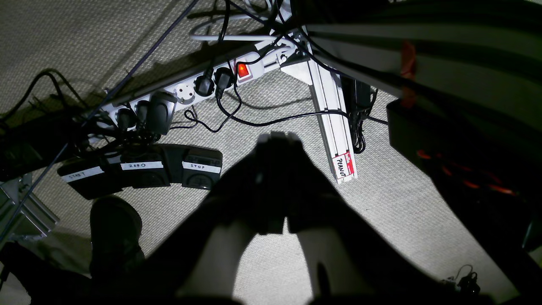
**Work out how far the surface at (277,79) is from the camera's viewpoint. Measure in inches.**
21.8 inches

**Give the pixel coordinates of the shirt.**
No shirt visible

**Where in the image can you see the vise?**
No vise in view

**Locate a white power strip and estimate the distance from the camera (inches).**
(186,87), 17.4 inches

